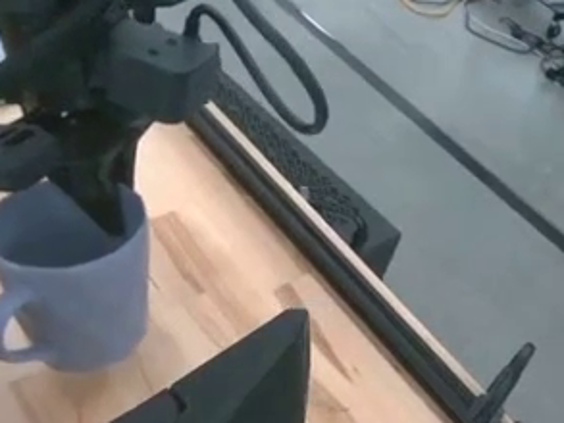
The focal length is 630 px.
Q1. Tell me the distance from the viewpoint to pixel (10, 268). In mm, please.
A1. I'd say 351 mm.

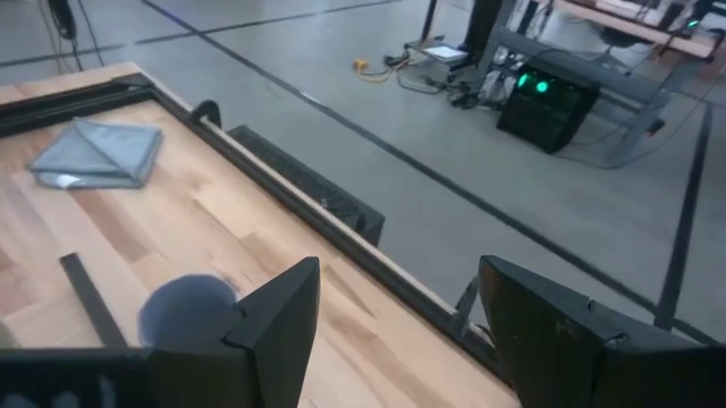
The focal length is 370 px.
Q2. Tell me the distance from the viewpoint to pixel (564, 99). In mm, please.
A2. I'd say 2319 mm.

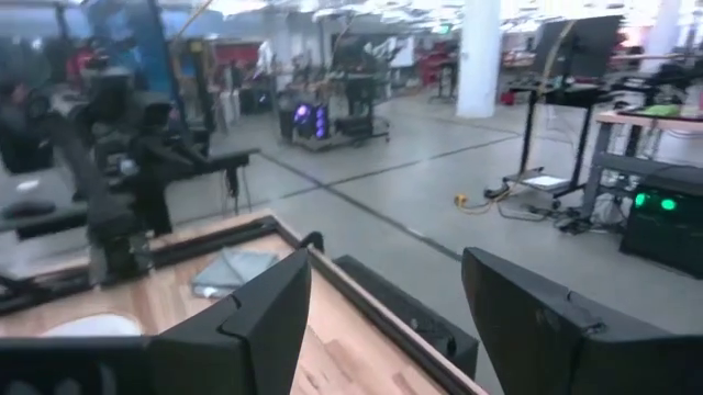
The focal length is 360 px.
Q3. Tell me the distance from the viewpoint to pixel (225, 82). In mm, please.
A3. I'd say 4947 mm.

